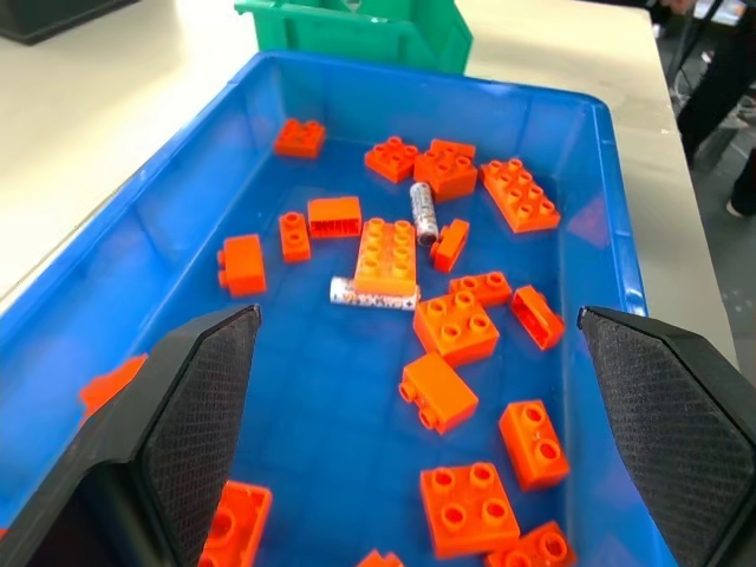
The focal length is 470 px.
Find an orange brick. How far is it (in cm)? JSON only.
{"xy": [468, 510], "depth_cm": 17.0}
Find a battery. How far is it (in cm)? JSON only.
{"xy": [423, 213], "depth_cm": 27.2}
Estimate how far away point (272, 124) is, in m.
0.325
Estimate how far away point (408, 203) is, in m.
0.297
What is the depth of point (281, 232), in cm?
26.4
